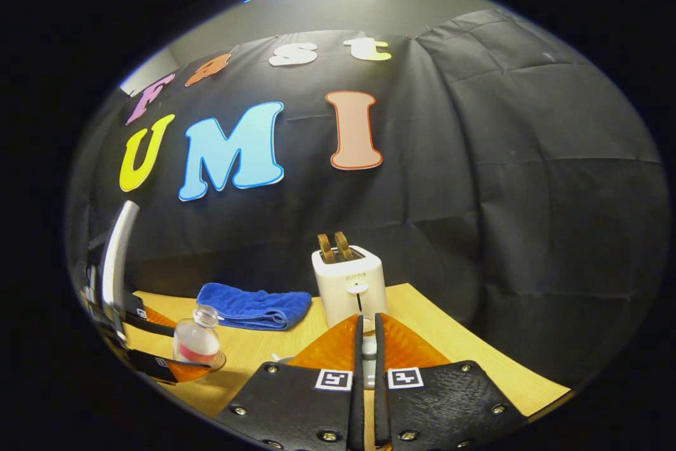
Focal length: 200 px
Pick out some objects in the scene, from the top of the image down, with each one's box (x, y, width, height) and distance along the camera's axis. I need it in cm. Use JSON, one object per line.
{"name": "blue letter M", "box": [179, 102, 105, 99], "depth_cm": 46.4}
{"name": "white toaster", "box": [311, 245, 76, 87], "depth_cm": 34.5}
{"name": "blue towel", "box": [196, 283, 115, 47], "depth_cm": 42.1}

